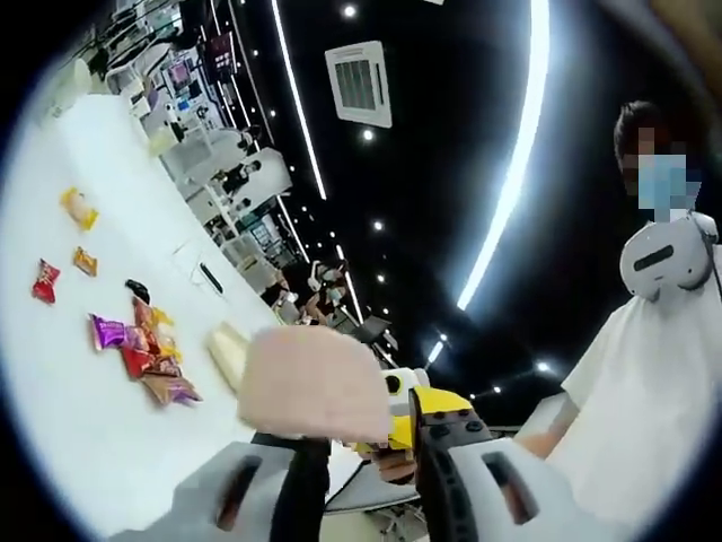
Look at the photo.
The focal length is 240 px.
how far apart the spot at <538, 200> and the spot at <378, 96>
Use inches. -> roughly 69.0 in
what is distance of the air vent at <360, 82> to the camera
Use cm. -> Roughly 179.8 cm from the viewpoint.
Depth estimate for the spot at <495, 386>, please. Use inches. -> About 148.2 in from the camera.
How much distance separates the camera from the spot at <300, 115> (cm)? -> About 316.0 cm.
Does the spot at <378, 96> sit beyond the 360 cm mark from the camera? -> nope
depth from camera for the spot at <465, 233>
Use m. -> 2.602 m.
